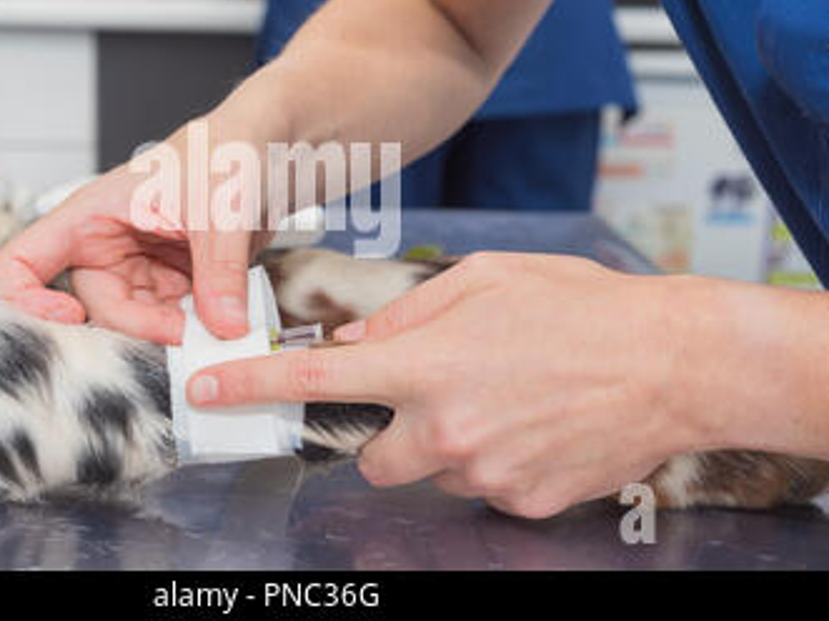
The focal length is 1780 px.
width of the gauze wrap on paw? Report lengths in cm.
4.9
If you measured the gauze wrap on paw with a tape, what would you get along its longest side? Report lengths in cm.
7.0
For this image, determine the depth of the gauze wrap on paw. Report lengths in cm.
63.2
